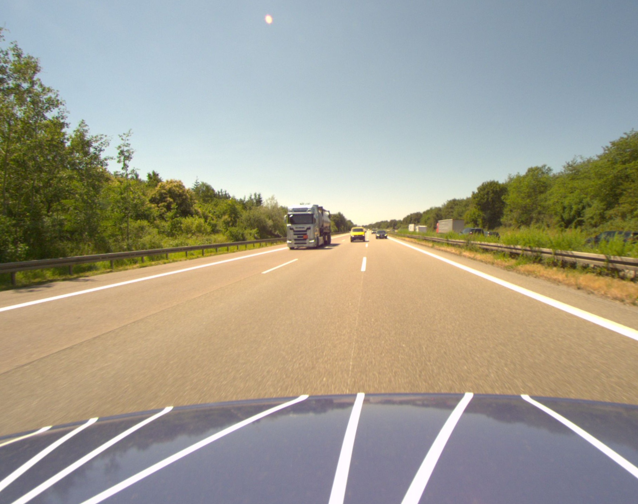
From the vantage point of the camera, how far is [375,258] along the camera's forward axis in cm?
1713

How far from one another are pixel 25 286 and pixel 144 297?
20.2ft

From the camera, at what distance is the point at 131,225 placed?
2998 centimetres

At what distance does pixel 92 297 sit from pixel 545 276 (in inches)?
511

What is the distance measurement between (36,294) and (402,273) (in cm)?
1130

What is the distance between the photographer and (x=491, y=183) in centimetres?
6804

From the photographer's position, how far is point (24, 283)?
556 inches

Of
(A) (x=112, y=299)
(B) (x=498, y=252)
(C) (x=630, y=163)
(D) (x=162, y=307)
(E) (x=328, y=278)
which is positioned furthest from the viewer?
(C) (x=630, y=163)

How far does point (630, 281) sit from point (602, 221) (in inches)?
1584

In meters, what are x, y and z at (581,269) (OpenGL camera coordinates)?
(7.70, -0.52, -8.39)

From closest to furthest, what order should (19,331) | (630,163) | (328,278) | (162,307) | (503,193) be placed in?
1. (19,331)
2. (162,307)
3. (328,278)
4. (630,163)
5. (503,193)

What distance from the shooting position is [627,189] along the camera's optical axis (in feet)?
114

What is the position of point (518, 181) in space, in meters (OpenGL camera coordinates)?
(38.55, 13.34, -55.98)

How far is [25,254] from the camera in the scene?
1554cm

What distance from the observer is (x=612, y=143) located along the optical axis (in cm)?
3795

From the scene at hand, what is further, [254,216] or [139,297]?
[254,216]

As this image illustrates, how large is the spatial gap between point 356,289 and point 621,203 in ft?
152

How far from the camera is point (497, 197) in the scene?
67.7 metres

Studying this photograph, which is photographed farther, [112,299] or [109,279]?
[109,279]

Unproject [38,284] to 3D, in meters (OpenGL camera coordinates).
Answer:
(-9.82, -1.10, -12.98)

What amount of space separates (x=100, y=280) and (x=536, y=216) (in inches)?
2352

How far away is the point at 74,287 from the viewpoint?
11.7 meters

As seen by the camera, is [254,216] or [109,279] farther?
[254,216]
